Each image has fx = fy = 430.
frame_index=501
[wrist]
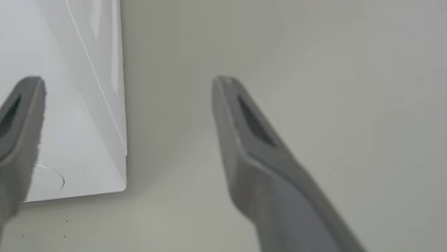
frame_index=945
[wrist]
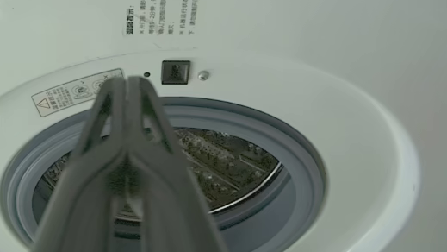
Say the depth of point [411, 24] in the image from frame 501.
62.5 centimeters
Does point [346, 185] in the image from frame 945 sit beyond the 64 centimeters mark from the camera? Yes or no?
no
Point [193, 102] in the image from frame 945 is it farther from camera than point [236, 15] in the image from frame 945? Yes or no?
yes
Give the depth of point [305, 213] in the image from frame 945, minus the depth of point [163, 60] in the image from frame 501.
-9.7 centimeters
